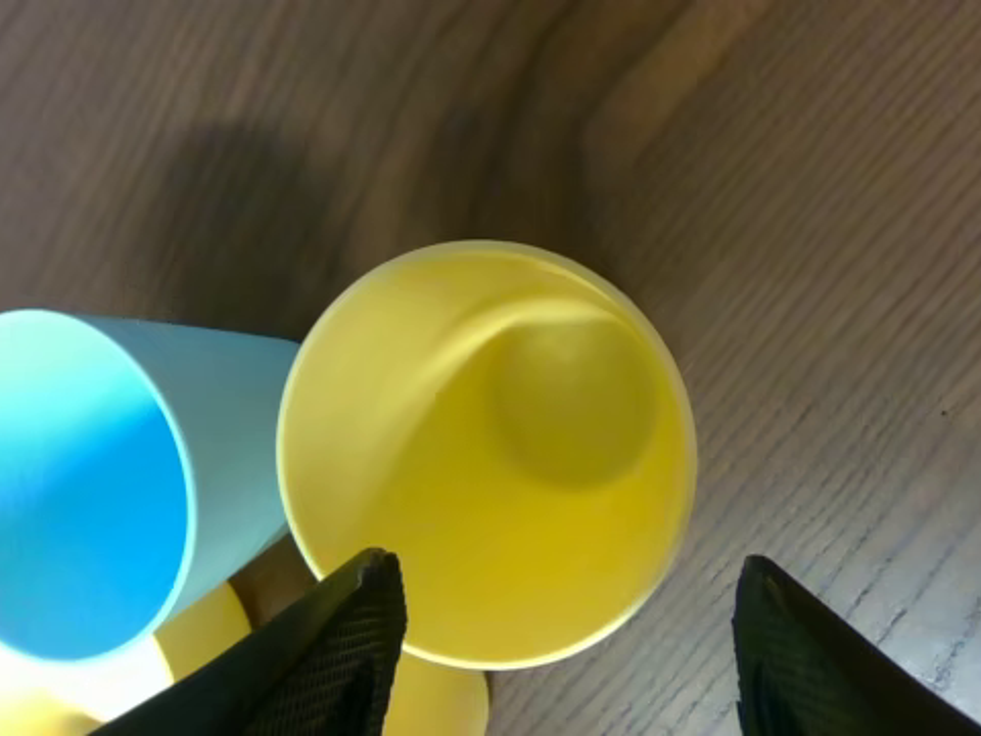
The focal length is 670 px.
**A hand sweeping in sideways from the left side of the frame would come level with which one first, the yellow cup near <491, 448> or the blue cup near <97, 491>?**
the blue cup

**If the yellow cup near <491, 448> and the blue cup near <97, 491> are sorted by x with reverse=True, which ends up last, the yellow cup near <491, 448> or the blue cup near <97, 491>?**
the blue cup

